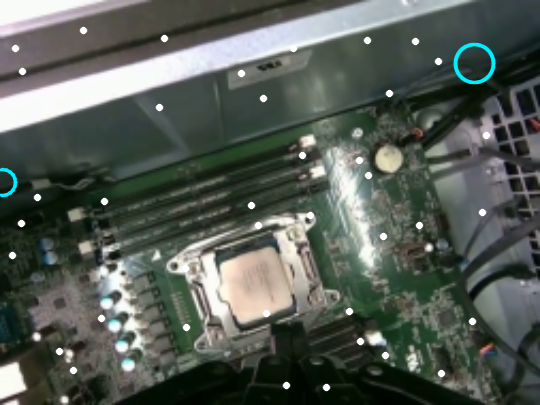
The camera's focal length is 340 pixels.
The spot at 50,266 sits 210 millimeters from the camera.
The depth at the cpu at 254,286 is 216 millimeters.
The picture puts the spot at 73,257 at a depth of 212 millimeters.
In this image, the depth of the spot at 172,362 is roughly 217 millimeters.
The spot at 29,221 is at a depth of 209 millimeters.
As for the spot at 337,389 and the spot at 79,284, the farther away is the spot at 79,284.
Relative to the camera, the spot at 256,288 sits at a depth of 217 millimeters.
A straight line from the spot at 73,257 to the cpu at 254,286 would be 117 millimeters long.
